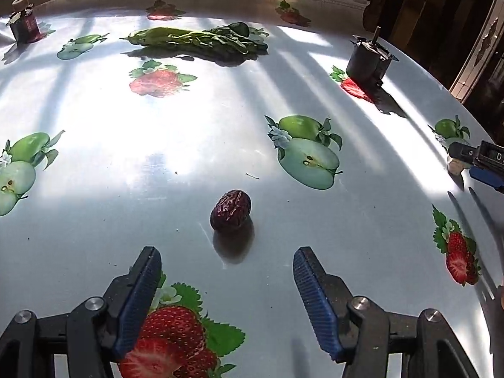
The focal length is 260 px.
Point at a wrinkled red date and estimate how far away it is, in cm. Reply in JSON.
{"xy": [230, 211], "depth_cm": 15.7}
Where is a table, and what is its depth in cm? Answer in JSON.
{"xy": [186, 134], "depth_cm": 21.8}
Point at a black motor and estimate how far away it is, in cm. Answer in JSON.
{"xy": [370, 59], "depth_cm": 29.3}
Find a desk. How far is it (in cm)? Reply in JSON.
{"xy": [152, 160], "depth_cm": 19.8}
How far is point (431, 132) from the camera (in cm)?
28.6
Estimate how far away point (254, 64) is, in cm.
30.9
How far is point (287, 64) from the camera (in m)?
0.324
